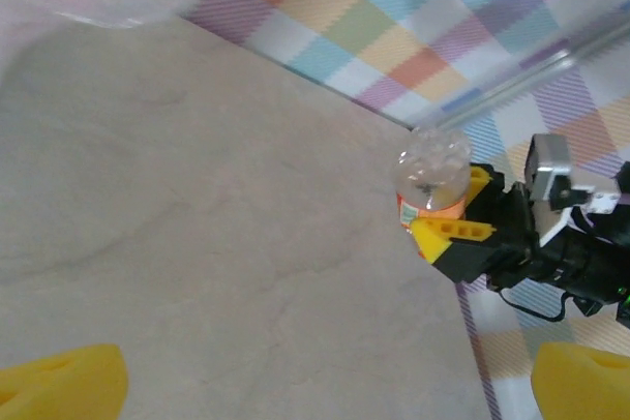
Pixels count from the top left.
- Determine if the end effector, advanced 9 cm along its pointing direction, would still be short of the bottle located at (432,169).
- yes
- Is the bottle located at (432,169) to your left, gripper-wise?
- no
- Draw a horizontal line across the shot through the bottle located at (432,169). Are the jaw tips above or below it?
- below
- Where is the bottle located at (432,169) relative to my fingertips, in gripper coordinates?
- right 8.0 cm, then down 3.2 cm, then forward 21.7 cm
